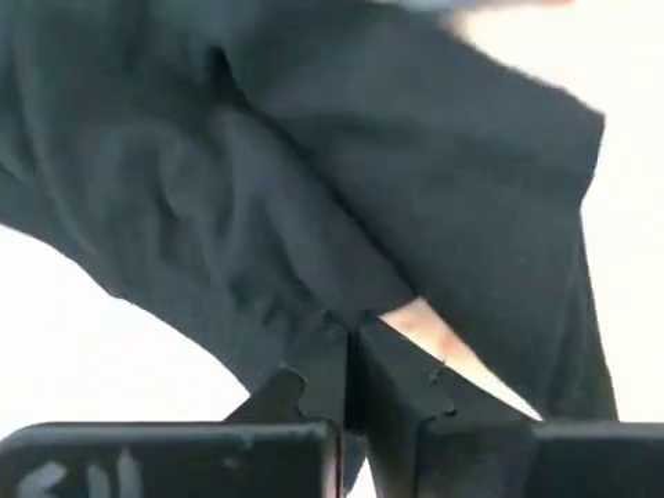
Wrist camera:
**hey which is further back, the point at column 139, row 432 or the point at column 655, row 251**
point at column 655, row 251

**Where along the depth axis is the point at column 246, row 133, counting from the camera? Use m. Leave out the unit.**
0.141

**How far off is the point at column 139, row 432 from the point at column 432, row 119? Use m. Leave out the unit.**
0.123

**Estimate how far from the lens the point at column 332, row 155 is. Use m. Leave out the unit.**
0.139

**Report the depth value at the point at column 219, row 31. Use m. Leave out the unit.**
0.141

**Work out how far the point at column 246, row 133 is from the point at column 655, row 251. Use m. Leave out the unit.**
0.127

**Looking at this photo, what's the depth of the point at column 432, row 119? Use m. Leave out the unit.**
0.135

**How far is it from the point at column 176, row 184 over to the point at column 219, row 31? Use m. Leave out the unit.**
0.051

